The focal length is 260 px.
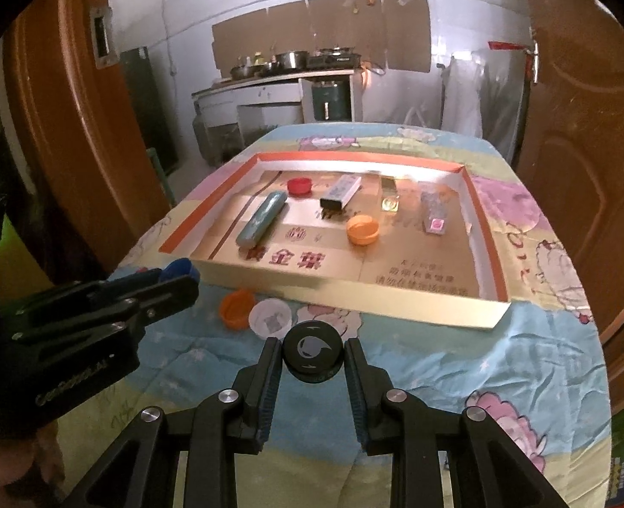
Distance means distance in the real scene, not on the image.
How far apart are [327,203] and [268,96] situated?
1628mm

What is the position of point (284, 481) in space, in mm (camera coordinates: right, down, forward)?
(-16, 125, 106)

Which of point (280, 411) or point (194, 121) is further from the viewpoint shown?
point (194, 121)

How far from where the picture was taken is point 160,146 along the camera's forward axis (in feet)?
7.453

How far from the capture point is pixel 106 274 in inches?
10.55

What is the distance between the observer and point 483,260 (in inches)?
7.80

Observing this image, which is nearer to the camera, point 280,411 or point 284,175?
point 280,411

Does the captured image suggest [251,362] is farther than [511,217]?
No

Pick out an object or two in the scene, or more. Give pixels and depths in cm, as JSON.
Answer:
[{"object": "white cap", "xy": [271, 318], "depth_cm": 18.2}, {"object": "tray", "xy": [405, 311], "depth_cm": 17.1}, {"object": "orange cap", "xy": [236, 309], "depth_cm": 19.3}, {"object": "black round lid", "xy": [313, 350], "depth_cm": 11.4}]

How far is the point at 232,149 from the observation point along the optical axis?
6.481 ft

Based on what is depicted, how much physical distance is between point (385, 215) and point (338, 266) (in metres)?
0.086

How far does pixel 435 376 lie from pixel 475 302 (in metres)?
0.054

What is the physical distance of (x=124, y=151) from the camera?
26.1 centimetres

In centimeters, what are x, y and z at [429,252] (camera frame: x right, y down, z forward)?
(10.6, -0.3, 22.3)

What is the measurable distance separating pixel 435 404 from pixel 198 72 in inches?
110.98

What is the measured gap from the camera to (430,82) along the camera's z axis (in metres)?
1.523

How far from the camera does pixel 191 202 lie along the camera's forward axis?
352 mm

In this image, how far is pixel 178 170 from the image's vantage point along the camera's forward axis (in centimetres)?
239.9
